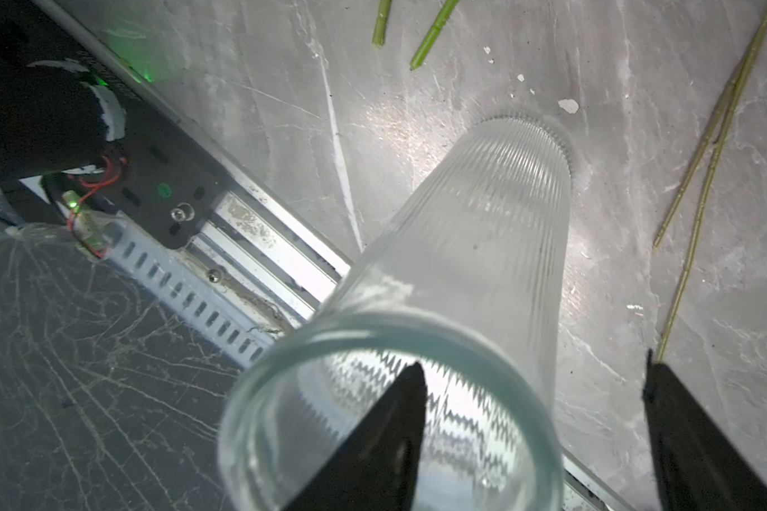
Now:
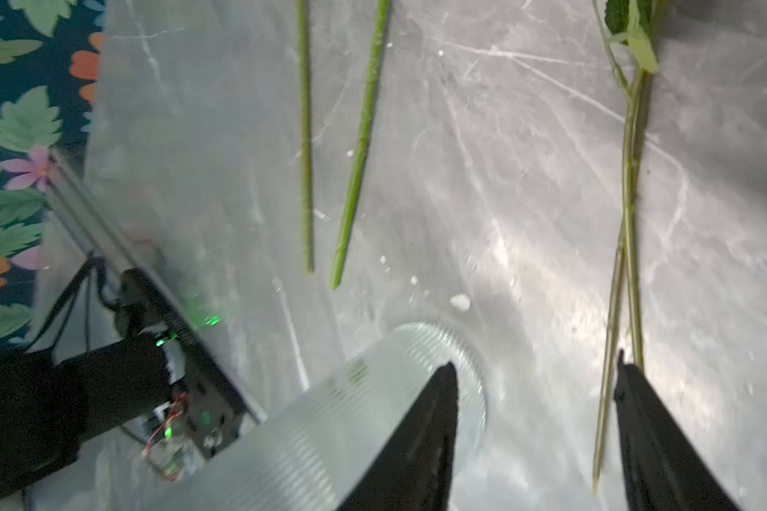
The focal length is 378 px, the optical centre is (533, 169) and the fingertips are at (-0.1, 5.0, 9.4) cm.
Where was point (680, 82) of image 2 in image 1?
out of view
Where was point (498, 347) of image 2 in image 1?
[595, 148]
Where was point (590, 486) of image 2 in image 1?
[642, 255]
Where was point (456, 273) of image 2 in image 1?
[571, 79]
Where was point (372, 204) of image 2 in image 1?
out of view
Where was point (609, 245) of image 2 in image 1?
[719, 82]
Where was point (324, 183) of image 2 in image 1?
out of view
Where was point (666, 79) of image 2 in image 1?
out of view
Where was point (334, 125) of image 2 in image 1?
out of view
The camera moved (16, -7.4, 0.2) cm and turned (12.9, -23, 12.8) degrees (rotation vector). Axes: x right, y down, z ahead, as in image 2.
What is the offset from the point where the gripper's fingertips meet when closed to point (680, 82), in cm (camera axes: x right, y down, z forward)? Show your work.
Same point in image 1: out of view, so can't triangulate
Depth by eye ≈ 17.0 cm
Right of the camera ≈ 6.6 cm
Down from the camera ≈ -3.6 cm
From the fingertips = (right, down, depth) - fingertips = (6.6, -3.6, 17.0) - (-0.1, 5.0, 9.4) = (6.7, -8.6, 7.6) cm
Would closing now pinch that exact spot? no
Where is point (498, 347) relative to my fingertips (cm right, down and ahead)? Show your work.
Same point in image 1: (595, 148)
Lens distortion: small
Without the rotation = (595, 148) rotated by (-12.9, 23, -12.8) degrees = (775, 203)
Disparity in x = 775 - 498 = 277 px
Pixels from centre = 775 - 533 = 242 px
Depth = (focal length · move right - pixels from centre · move ahead) / disparity = (378 · 16 - 242 · 0.2) / 277 = (6048 - 48.4) / 277 = 5999.6 / 277 = 21.7 cm
Right of the camera ≈ -2.0 cm
Down from the camera ≈ 9.6 cm
From the fingertips = (right, down, depth) - fingertips = (-2.0, 9.6, 21.7) - (-0.1, 5.0, 9.4) = (-1.9, 4.6, 12.3) cm
Would closing now pinch that exact spot? no
